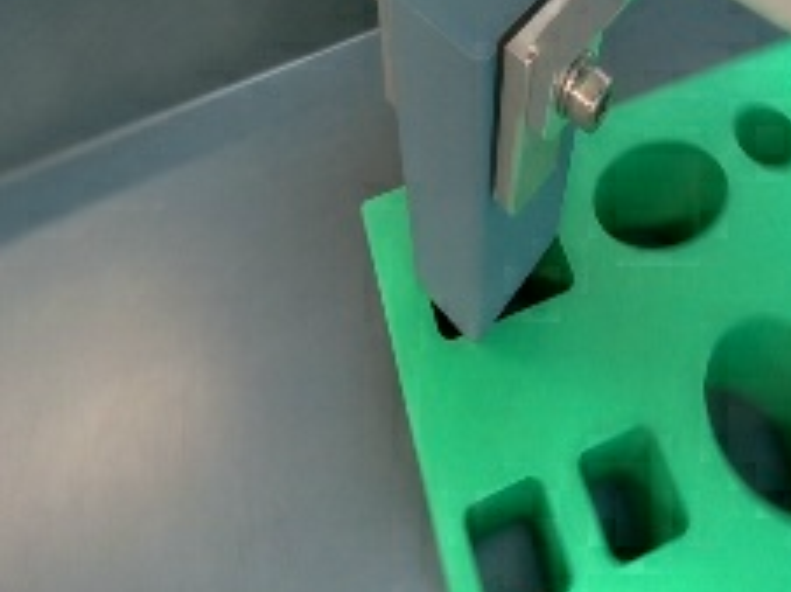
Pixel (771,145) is 1.4 inches above the tabletop.
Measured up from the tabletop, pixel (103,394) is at 0.0 inches.
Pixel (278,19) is 0.9 inches above the tabletop.
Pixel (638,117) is 1.9 inches above the tabletop.
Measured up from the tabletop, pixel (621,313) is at 1.9 inches.
